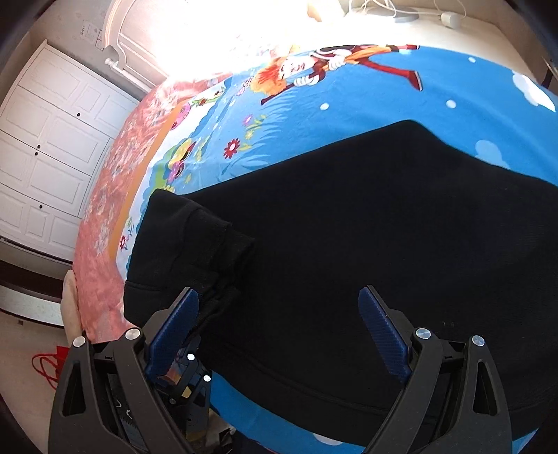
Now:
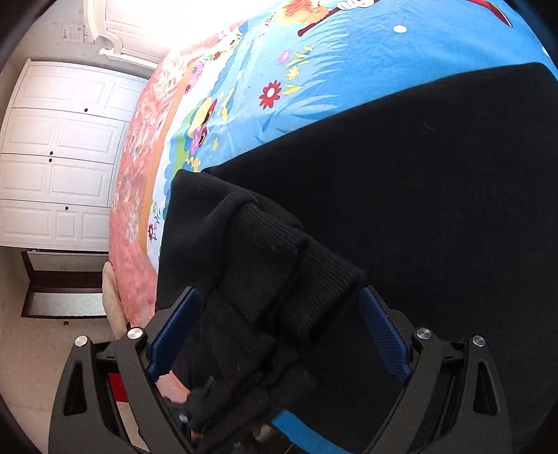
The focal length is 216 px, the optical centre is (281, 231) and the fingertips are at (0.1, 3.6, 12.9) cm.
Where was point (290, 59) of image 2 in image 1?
[250, 123]
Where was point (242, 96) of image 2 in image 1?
[213, 145]
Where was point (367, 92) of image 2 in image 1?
[287, 154]
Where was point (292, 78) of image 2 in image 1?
[247, 138]
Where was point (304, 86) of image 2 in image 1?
[253, 146]
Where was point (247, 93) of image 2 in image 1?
[217, 144]
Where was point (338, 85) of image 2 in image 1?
[272, 148]
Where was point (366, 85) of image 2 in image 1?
[288, 149]
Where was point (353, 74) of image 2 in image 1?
[284, 141]
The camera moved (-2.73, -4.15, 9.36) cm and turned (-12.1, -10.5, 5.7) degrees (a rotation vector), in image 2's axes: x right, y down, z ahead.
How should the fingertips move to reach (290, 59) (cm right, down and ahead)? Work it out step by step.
Match in image 1: (250, 123)
Lens distortion: too large to triangulate
Depth by eye ≈ 19.0 cm
Right of the camera ≈ 1.0 cm
Down from the camera ≈ -19.8 cm
From the fingertips = (right, down, depth) − fingertips = (1.0, -19.8, 19.0) − (0.1, 3.6, 12.9) = (0.9, -23.4, 6.1) cm
Would the fingertips close on that exact spot? no
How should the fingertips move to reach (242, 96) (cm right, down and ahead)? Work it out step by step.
Match in image 1: (213, 145)
Lens distortion: too large to triangulate
Depth by eye ≈ 24.8 cm
Right of the camera ≈ -5.4 cm
Down from the camera ≈ -18.4 cm
From the fingertips = (right, down, depth) − fingertips = (-5.4, -18.4, 24.8) − (0.1, 3.6, 12.9) = (-5.5, -22.0, 11.9) cm
Would the fingertips close on that exact spot? no
